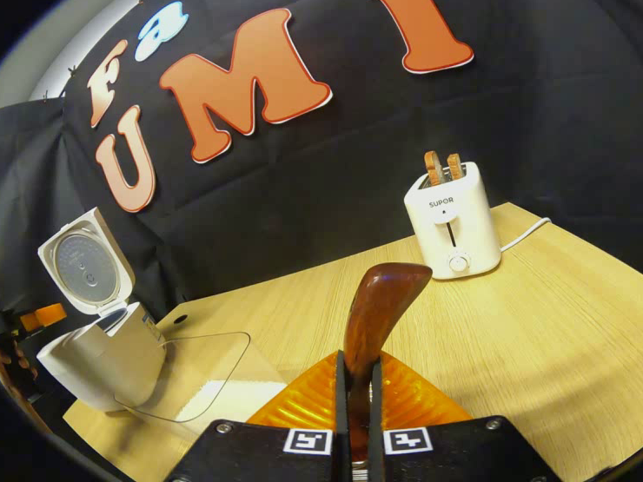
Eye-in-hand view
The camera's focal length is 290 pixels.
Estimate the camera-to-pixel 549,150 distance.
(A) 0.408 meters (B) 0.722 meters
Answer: (A)
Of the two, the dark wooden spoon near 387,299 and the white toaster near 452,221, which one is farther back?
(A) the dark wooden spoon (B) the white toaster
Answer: (B)
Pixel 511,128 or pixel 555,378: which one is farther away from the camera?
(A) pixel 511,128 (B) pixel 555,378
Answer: (A)
